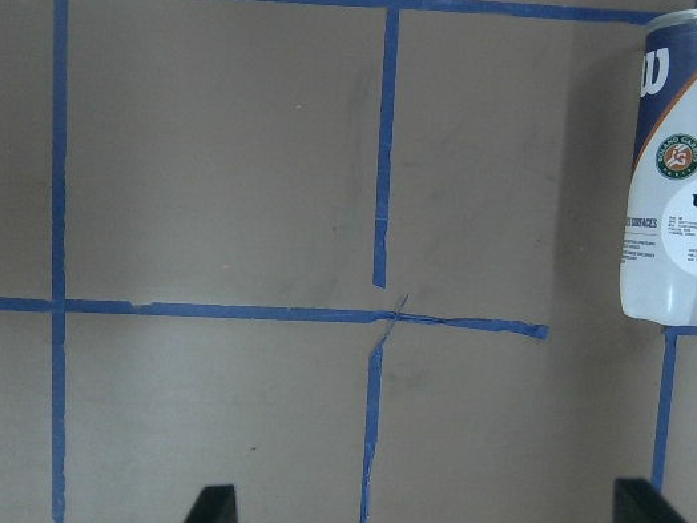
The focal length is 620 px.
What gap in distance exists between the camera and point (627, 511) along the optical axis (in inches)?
5.26

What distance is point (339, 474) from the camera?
49.1 centimetres

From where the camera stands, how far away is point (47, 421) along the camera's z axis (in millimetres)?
486

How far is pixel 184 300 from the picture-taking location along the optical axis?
47.9cm

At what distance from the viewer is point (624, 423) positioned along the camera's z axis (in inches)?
19.27

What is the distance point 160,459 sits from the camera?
0.489 metres

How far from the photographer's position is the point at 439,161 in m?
0.473

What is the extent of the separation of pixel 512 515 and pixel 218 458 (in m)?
0.242

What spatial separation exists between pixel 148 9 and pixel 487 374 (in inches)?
14.83

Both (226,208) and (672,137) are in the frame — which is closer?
(672,137)

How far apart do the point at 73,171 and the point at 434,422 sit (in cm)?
33.7

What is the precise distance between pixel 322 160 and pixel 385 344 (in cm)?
15.0

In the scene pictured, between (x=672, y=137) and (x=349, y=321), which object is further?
(x=349, y=321)

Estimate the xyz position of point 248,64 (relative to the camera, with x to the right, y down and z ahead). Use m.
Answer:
(-0.075, -0.147, 0.466)

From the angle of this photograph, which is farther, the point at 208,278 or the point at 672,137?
the point at 208,278

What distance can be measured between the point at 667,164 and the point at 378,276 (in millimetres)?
219

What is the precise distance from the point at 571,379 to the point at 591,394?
21 millimetres

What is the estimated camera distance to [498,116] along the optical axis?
1.543 feet

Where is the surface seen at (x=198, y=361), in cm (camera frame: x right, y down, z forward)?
(-11.6, 7.7, 48.3)

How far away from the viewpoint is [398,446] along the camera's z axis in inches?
19.25

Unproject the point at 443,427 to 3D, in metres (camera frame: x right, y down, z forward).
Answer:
(0.076, 0.133, 0.488)
